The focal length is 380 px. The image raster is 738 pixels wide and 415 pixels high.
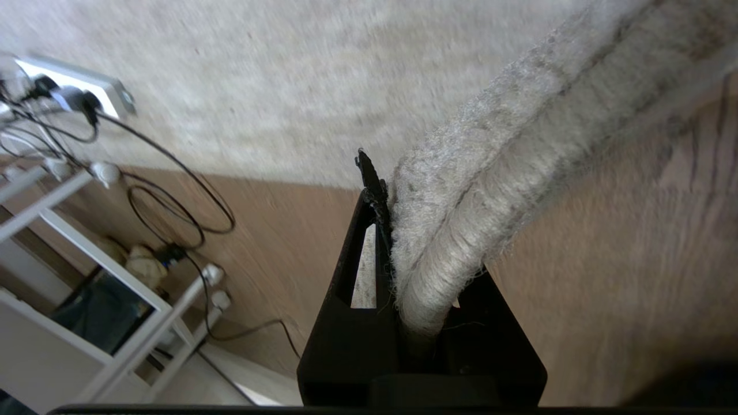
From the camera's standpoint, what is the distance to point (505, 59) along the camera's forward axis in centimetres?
32.9

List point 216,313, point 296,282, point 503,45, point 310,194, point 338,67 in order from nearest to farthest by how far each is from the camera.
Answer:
point 503,45, point 338,67, point 310,194, point 296,282, point 216,313

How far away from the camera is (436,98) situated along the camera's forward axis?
38.3 centimetres

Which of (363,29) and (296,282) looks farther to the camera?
(296,282)

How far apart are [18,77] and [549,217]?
0.959 metres

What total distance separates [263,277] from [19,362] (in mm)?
637

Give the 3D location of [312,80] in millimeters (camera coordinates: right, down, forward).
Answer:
(-66, -157, 433)

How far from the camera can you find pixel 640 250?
0.415 metres

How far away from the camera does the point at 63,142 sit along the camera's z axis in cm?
84.2

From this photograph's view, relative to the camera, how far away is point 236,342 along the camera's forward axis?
57.44 inches

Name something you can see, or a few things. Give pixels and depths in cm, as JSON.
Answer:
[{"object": "white power strip", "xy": [74, 87], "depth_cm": 60.3}]

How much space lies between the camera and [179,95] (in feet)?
1.828

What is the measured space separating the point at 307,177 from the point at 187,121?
0.218 m

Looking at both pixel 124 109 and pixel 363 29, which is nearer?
pixel 363 29

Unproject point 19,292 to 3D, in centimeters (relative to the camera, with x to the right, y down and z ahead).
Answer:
(-158.6, 34.3, 168.6)

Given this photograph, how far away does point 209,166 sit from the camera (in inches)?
26.08

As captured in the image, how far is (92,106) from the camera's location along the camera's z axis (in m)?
0.605

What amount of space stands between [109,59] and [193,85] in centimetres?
16.3
